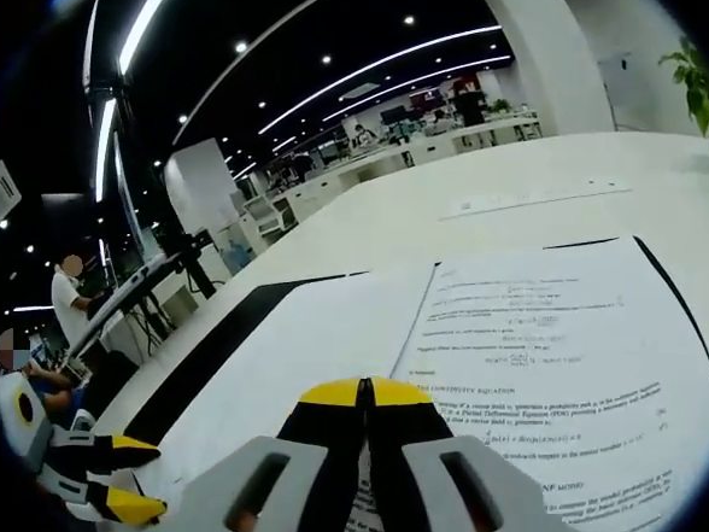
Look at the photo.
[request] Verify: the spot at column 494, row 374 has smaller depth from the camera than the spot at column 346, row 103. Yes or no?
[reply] yes
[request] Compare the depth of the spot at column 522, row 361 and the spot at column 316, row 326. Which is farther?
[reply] The spot at column 316, row 326, I'd say.
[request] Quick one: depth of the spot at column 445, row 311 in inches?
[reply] Looks like 6.1 inches.
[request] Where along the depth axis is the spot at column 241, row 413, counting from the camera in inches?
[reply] I'd estimate 5.8 inches.
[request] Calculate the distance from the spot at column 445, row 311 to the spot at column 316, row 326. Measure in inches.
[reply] They're about 4.3 inches apart.
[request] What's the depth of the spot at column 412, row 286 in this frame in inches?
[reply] About 7.8 inches from the camera.
